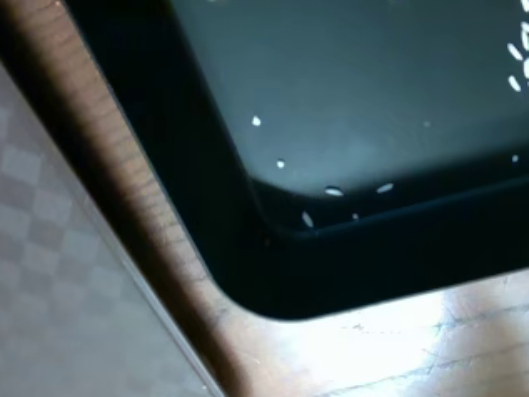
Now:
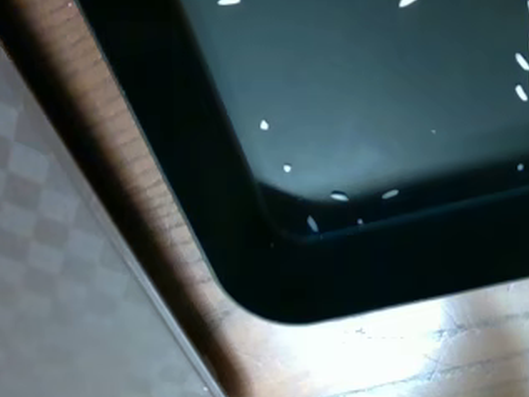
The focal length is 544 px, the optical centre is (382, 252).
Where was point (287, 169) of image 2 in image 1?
[281, 165]
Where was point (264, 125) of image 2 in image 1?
[256, 122]
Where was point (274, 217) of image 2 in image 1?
[269, 214]
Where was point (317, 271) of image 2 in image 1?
[313, 266]
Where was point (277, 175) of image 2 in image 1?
[271, 172]
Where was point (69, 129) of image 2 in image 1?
[60, 129]
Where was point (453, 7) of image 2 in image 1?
[444, 0]
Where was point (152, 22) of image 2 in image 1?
[140, 19]
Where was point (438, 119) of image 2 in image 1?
[431, 111]
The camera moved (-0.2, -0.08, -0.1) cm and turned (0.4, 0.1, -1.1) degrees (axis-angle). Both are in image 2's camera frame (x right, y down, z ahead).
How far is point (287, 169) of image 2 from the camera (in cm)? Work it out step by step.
In image 1: (281, 165)
Lens distortion: small
Corrected for the turn = (281, 165) rotated by (-0.4, -0.1, 1.1) degrees = (282, 167)
Shift in x = 282 - 287 = -5 px, too small to triangulate
Depth by eye ≈ 19.4 cm
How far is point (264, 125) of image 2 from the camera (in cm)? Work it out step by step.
In image 1: (256, 122)
Lens distortion: small
Corrected for the turn = (256, 122) rotated by (-0.4, -0.1, 1.1) degrees = (258, 124)
Shift in x = 258 - 264 = -6 px, too small to triangulate
Depth by eye ≈ 18.5 cm
